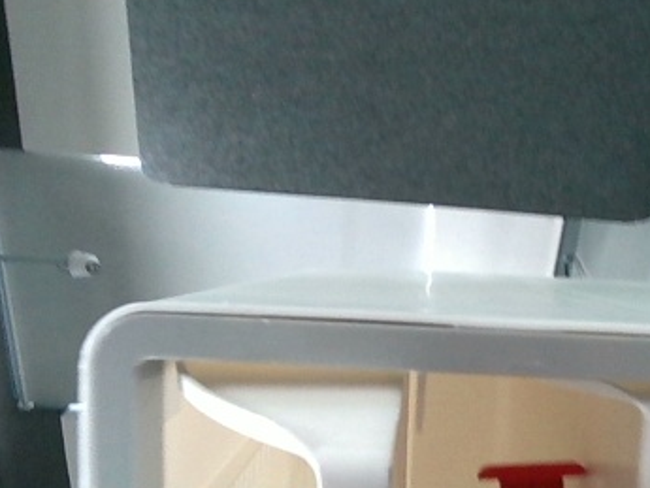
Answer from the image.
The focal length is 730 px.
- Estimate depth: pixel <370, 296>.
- The estimated depth of pixel <370, 296> from the camera is 0.236 metres.
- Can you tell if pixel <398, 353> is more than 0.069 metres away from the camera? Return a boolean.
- true
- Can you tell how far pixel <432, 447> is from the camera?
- Judging by eye, pixel <432, 447> is 0.296 metres from the camera.
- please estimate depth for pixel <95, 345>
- From where the picture was taken, pixel <95, 345> is about 0.170 metres away.
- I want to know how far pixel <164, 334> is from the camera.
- Measured from the camera, pixel <164, 334> is 0.169 metres away.
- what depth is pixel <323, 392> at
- In camera coordinates, pixel <323, 392> has a depth of 0.163 metres.
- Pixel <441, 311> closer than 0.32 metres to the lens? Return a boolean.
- true
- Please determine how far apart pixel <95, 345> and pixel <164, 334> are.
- The distance separating pixel <95, 345> and pixel <164, 334> is roughly 0.016 metres.
